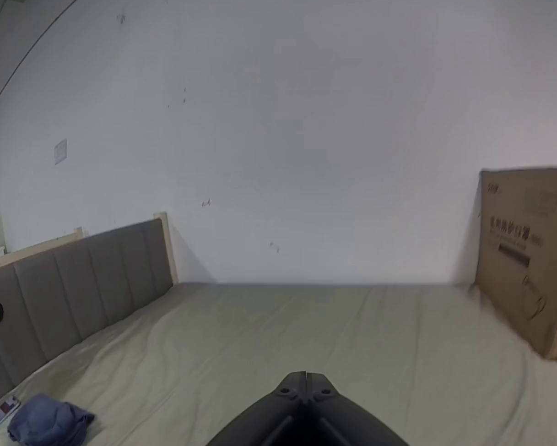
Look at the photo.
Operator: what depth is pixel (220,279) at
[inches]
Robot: Approx. 52 inches.
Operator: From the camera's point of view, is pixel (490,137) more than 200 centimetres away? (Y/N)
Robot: N.
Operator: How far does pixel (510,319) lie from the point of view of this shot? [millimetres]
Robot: Approx. 581 millimetres.
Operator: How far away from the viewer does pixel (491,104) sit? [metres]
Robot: Approx. 0.81 metres.
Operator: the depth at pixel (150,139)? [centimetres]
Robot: Approx. 133 centimetres.
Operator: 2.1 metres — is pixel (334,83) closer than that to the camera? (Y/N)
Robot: Y.
